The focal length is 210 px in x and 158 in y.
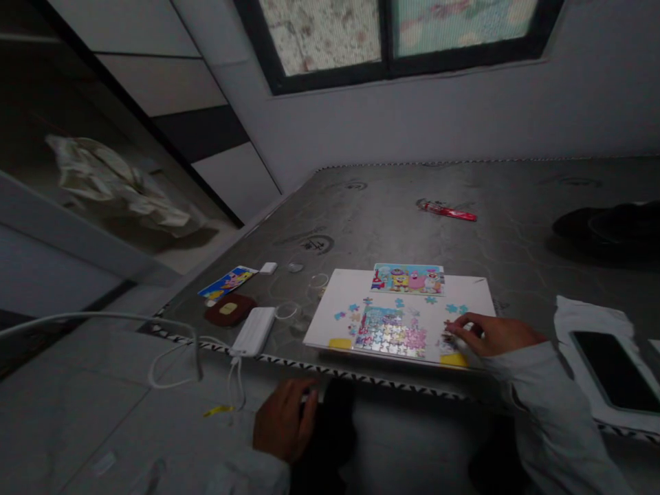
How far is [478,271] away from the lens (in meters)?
0.55

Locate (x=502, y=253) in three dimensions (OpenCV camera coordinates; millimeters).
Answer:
(536, 26, 580)

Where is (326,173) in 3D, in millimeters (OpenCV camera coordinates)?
(-6, -638, 1432)

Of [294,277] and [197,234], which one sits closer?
[294,277]

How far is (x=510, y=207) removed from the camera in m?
0.74

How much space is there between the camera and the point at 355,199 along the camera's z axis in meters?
1.06

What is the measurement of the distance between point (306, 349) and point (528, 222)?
2.915 feet

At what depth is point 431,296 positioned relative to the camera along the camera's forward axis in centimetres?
40.3

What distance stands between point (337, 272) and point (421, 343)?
0.27 m

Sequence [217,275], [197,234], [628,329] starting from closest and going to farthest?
1. [628,329]
2. [217,275]
3. [197,234]

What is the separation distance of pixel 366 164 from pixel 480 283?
1.27 metres

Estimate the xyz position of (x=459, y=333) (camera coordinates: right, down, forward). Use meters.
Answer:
(0.187, 0.165, 0.277)

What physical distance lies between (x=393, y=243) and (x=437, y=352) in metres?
0.48

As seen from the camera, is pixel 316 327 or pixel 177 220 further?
pixel 177 220

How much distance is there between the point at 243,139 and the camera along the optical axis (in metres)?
1.52

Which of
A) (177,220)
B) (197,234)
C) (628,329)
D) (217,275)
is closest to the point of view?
(628,329)

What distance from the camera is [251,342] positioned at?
55.0 cm

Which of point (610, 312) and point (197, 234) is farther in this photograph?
point (197, 234)

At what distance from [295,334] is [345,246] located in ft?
1.30

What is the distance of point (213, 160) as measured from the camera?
129.8 centimetres

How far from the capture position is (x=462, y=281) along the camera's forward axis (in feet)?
1.34

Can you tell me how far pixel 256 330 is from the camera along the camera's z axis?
22.48 inches

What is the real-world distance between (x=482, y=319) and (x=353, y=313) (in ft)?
0.78
